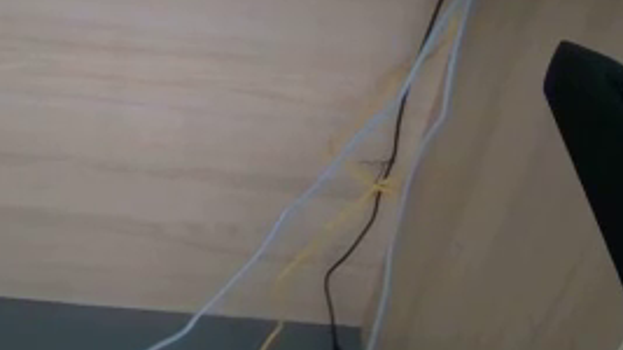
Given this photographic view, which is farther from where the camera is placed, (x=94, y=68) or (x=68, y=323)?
(x=68, y=323)

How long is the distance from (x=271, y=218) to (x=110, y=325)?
30.9 cm

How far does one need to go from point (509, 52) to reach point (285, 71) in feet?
0.87

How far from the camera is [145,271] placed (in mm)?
1149

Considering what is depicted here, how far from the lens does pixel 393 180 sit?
1004 mm

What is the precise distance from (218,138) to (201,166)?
0.184ft

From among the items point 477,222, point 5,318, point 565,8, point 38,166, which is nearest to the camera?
point 565,8

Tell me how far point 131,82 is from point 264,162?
205 mm

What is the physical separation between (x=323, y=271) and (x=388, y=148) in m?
0.25

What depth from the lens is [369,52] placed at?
0.89m

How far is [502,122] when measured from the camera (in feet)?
2.46

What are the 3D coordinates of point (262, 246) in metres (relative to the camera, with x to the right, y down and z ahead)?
(-0.073, 0.101, 1.104)

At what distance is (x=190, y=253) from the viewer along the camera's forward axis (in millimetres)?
1121

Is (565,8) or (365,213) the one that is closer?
(565,8)

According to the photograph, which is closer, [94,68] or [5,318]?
[94,68]

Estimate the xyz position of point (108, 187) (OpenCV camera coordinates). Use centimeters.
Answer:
(-27.6, 2.0, 102.2)

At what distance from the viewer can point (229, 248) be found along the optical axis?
111.8cm

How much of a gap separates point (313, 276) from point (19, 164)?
0.45 m

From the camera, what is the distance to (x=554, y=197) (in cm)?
65.7

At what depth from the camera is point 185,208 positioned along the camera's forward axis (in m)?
1.06

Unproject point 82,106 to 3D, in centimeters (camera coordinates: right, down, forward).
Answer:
(-28.3, -8.3, 92.0)

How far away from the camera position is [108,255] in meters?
1.12

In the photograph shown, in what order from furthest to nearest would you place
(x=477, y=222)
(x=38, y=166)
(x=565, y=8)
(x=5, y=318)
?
(x=5, y=318), (x=38, y=166), (x=477, y=222), (x=565, y=8)
